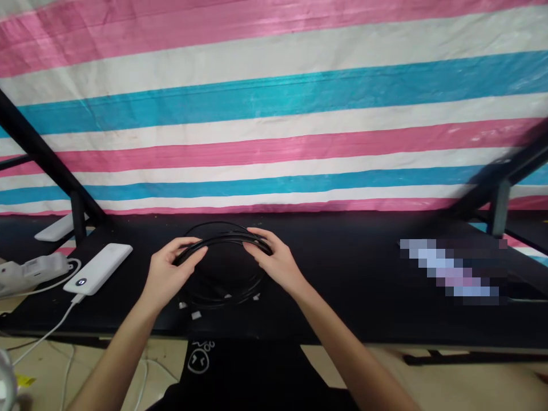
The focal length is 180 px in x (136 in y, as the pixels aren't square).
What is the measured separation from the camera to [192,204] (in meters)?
0.533

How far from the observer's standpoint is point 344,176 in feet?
1.809

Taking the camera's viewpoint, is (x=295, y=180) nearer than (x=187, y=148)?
No

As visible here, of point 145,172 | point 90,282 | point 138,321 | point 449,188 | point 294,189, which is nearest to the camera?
point 138,321

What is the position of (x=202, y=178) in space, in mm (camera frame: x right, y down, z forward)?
(-185, -94, 442)

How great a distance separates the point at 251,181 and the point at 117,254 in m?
0.417

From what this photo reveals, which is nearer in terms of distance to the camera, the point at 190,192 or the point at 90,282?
the point at 90,282

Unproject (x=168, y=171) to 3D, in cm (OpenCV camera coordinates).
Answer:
(-27.0, -11.8, 41.1)

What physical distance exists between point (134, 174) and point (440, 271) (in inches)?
31.28

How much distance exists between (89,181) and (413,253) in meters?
0.875

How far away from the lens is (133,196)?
1.461 feet

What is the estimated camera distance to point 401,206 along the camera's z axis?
27.08 inches

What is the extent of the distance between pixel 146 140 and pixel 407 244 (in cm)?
69.5

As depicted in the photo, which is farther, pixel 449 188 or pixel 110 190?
pixel 449 188

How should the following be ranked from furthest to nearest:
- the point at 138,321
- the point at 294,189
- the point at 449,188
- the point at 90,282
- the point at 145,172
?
1. the point at 449,188
2. the point at 294,189
3. the point at 145,172
4. the point at 90,282
5. the point at 138,321

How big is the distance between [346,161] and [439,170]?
0.258 m

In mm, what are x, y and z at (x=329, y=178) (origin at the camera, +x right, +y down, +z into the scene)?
(139, -95, 540)

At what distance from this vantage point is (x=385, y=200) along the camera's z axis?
674 mm

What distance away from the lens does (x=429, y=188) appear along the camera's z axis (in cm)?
66.0

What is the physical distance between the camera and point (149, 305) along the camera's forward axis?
18.1cm

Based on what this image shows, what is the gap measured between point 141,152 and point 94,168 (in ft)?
0.528

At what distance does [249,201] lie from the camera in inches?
22.10

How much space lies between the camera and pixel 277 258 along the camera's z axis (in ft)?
0.944
